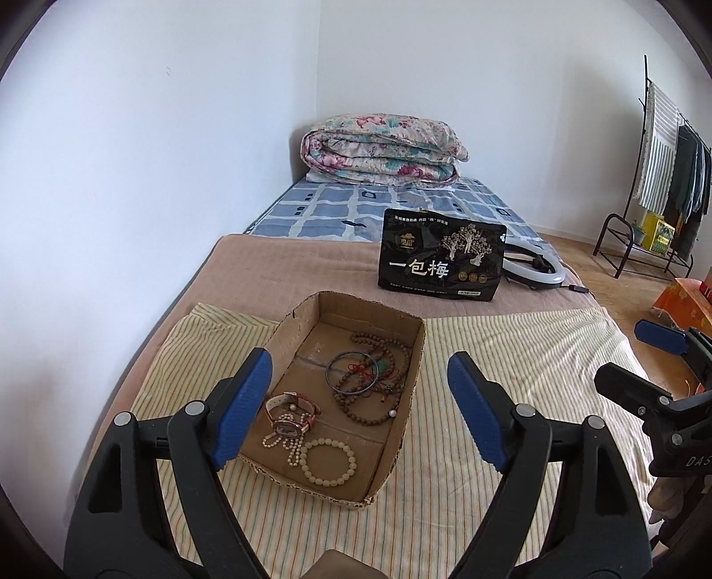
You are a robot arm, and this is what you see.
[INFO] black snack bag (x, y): [441, 256]
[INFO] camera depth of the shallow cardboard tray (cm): 25
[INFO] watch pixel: [292, 412]
